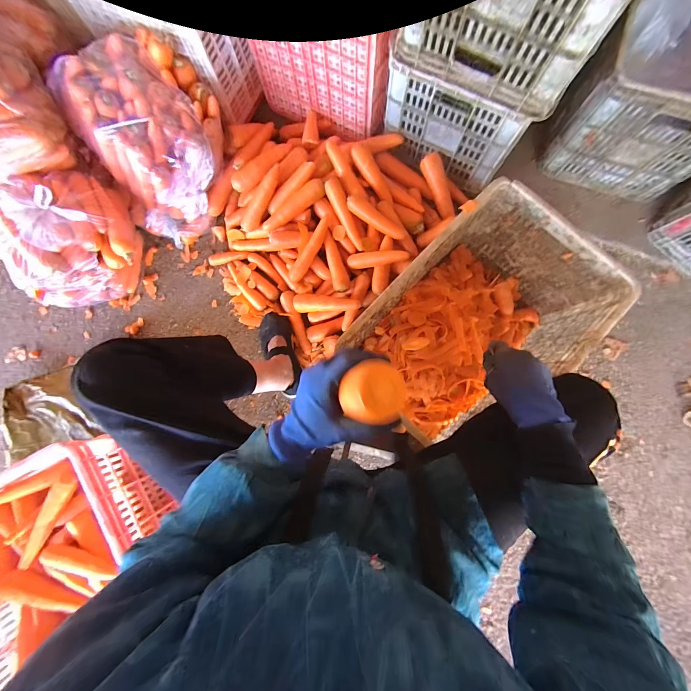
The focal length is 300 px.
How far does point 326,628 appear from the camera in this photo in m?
0.212

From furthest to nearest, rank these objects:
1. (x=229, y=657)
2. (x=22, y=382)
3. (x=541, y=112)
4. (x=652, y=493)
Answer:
(x=22, y=382), (x=652, y=493), (x=541, y=112), (x=229, y=657)

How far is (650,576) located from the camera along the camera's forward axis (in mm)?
768

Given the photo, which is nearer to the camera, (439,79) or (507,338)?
(439,79)

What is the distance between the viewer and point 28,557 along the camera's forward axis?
618 mm

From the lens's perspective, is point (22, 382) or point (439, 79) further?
point (22, 382)

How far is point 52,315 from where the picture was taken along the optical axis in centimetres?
95.4

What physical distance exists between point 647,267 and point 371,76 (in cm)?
91.9

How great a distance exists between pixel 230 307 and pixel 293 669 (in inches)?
32.89

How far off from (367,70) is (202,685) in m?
0.981

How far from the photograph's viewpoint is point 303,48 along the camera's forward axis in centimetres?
72.2

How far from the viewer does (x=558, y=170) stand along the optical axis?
2.879ft

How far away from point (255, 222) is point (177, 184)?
0.201 meters

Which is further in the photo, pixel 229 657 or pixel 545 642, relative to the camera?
pixel 545 642

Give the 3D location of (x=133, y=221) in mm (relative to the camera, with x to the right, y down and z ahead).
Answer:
(-633, -370, 899)

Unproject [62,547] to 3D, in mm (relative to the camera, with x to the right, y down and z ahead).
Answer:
(-591, 421, 630)

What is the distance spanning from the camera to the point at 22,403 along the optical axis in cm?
87.2

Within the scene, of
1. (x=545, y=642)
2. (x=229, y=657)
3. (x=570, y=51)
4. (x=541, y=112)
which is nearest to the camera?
(x=229, y=657)

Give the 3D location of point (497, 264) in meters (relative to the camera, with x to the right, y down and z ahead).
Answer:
(0.412, -0.220, 0.816)

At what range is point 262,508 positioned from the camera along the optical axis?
33.3cm

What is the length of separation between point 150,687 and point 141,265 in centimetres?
101.5

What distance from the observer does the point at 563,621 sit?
286 millimetres

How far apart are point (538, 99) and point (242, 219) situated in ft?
2.344
